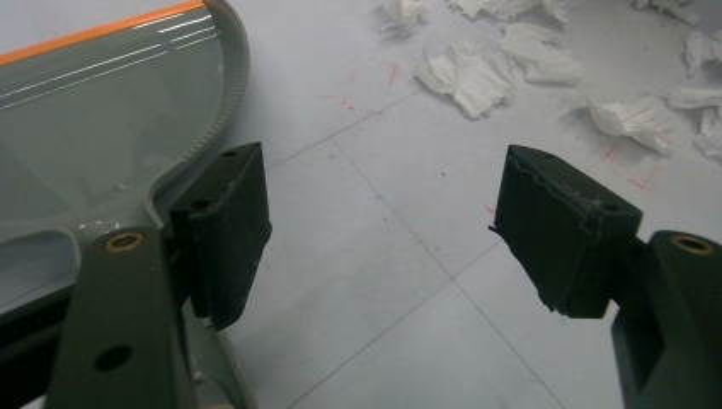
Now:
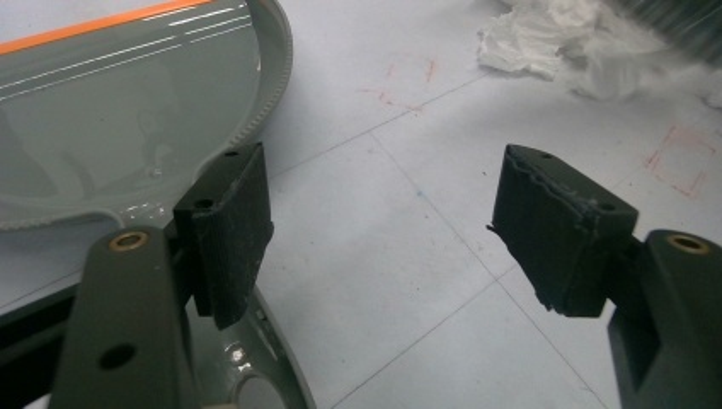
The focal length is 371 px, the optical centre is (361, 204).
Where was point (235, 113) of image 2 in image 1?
[199, 124]
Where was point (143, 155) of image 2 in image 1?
[108, 170]
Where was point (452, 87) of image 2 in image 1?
[413, 90]
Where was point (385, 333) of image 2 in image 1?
[342, 334]
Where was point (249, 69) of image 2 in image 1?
[213, 79]
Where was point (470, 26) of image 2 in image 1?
[434, 28]
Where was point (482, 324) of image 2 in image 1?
[437, 322]
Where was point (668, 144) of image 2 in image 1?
[625, 138]
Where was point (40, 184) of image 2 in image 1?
[5, 202]
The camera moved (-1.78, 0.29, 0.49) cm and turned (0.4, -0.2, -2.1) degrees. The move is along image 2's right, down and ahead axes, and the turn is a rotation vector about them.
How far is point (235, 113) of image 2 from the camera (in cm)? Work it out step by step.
Match in image 1: (199, 124)
Lens distortion: small
With the camera's turn undone = (199, 124) rotated by (-0.4, 0.2, 2.1) degrees = (204, 121)
Shift in x = 204 - 235 = -31 px
Pixels from centre = 204 - 361 = -157 px
Depth = (focal length · move right - pixels from centre · move ahead) / shift = (371 · (-1.78) - (-157) · 0.49) / (-31) = (-660.38 - (-76.93)) / (-31) = -583.45 / (-31) = 18.8 cm
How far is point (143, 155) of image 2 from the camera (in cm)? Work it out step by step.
Match in image 1: (108, 170)
Lens distortion: small
With the camera's turn undone = (108, 170) rotated by (-0.4, 0.2, 2.1) degrees = (111, 163)
Shift in x = 111 - 143 = -32 px
Pixels from centre = 111 - 361 = -250 px
Depth = (focal length · move right - pixels from centre · move ahead) / shift = (371 · (-1.78) - (-250) · 0.49) / (-32) = (-660.38 - (-122.5)) / (-32) = -537.88 / (-32) = 16.8 cm
